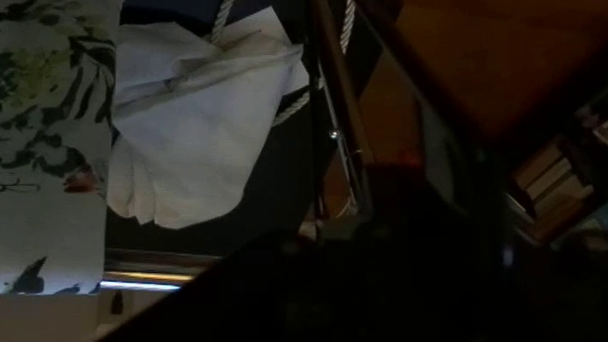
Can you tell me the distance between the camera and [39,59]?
15.95 inches

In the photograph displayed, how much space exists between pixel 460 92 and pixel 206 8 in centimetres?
91.6

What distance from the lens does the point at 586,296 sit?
11.1cm

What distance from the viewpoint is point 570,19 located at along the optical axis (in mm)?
1372

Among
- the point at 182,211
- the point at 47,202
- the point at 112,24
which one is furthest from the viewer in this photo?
the point at 182,211

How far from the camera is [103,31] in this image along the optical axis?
0.434m

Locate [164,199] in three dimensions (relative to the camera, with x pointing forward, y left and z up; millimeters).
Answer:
(809, 181, -37)

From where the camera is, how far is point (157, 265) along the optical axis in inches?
14.03

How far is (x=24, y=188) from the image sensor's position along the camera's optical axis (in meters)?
0.339

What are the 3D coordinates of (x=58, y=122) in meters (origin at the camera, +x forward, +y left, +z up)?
(0.374, 0.148, 0.029)

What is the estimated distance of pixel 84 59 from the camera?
411mm

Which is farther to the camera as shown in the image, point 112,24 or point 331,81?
point 331,81

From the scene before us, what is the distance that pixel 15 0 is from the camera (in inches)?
17.55

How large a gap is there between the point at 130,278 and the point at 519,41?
1239mm

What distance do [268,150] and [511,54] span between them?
2.591 feet

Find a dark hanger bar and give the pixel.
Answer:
(411, 60)

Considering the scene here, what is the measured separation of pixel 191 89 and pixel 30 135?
338mm

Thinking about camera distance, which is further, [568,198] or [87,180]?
[568,198]
